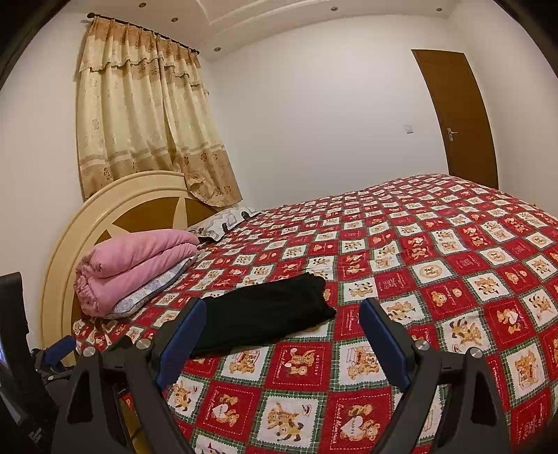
<question>Of the spot at pixel [330, 140] and the spot at pixel [229, 353], which one is farther from the camera? Answer in a sentence.</question>
<answer>Of the spot at pixel [229, 353] and the spot at pixel [330, 140], the more distant from the viewpoint is the spot at pixel [330, 140].</answer>
<question>The spot at pixel [194, 121] nearer to the lens than the spot at pixel [389, 119]?</question>
<answer>yep</answer>
<question>I'd like the distance from the camera to the spot at pixel [226, 87]. Answer in a sentence.</question>
<answer>Looking through the camera, the spot at pixel [226, 87] is about 2.10 m away.</answer>
<question>Along the viewing direction, how far away is the spot at pixel [146, 228]? Answer in a sentence.</question>
<answer>The picture puts the spot at pixel [146, 228] at a depth of 1.07 m.</answer>
<question>Distance of the spot at pixel [330, 140] relative to the spot at pixel [146, 228]? Answer in a sentence.</question>
<answer>Taking depth into account, the spot at pixel [146, 228] and the spot at pixel [330, 140] are 1.95 m apart.</answer>
